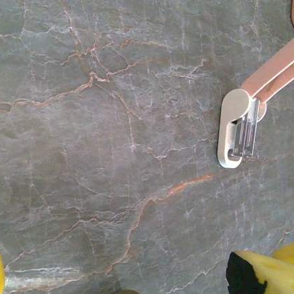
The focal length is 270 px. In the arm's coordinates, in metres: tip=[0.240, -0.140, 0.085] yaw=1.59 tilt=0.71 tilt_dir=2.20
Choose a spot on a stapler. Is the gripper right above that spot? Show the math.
Stapler: pixel (231, 131)
Going straight down, the gripper lands at: (39, 220)
Error right in the picture ≈ 0.164 m
Error up in the picture ≈ 0.053 m
Picture right, in the arm's axes = (cos(yaw), sin(yaw)) = (cos(1.59), sin(1.59)) = (-0.019, 1.000)
Picture up, in the arm's axes = (-sin(yaw), cos(yaw)) = (-1.000, -0.019)
Move = error right · picture right + error up · picture up = 0.164 · (-0.019, 1.000) + 0.053 · (-1.000, -0.019) = (-0.056, 0.163) m
Goal = tip + move = (0.240, -0.140) + (-0.056, 0.163) = (0.184, 0.023) m
Length of the move = √((-0.056)² + 0.163²) = 0.172 m
Lined up (within 0.02 m)? 0.172 ≥ 0.02, so no
